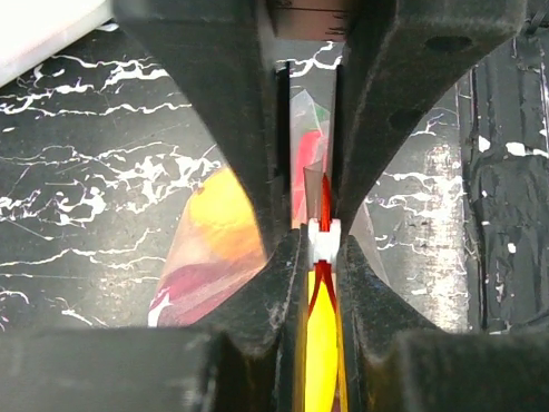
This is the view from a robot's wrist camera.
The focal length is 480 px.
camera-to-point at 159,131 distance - 446 mm
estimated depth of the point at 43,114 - 464 mm
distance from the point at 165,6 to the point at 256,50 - 17 mm
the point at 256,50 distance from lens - 82 mm
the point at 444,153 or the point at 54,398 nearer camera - the point at 54,398
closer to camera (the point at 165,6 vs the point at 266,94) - the point at 165,6
